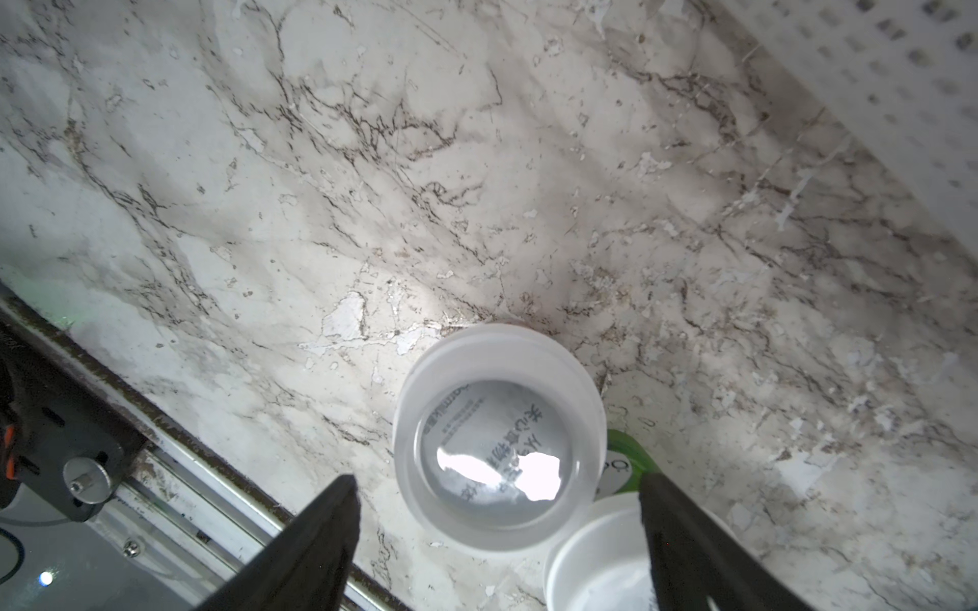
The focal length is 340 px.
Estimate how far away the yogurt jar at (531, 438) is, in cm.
10.6
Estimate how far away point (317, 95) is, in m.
0.17
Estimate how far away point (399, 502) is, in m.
0.20
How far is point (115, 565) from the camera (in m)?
0.22
